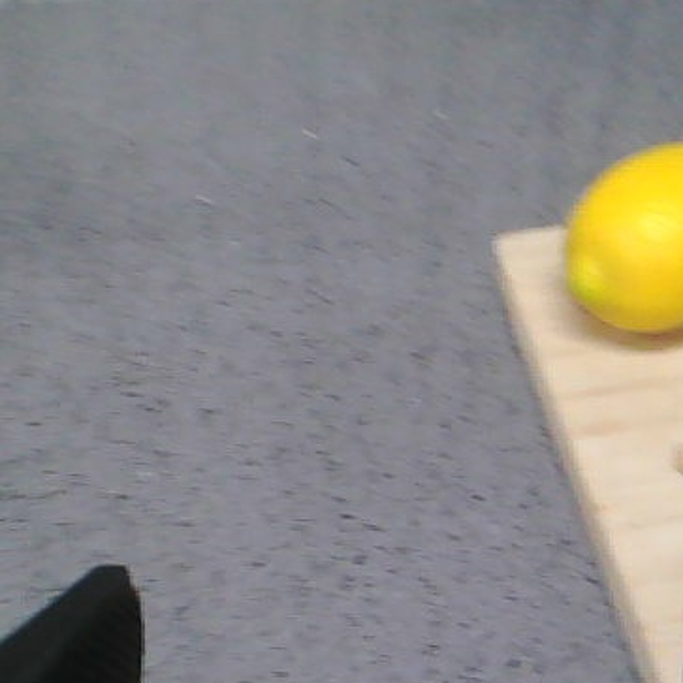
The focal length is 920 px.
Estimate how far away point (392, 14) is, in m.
0.591
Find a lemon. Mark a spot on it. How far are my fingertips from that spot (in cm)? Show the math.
Where the fingertips would meet: at (419, 636), depth ≈ 11.6 cm
Lemon: at (667, 241), depth ≈ 31.6 cm
Forward = object depth - fingertip depth = 31.6 - 11.6 = 20.0 cm
Right of the fingertips ≈ 8.4 cm
Down from the fingertips ≈ -7.7 cm
Total distance = √(forward² + right² + down²) = √(20.0² + 8.4² + (-7.7)²) = 23.0 cm
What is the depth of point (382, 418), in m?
0.353
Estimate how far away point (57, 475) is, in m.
0.337
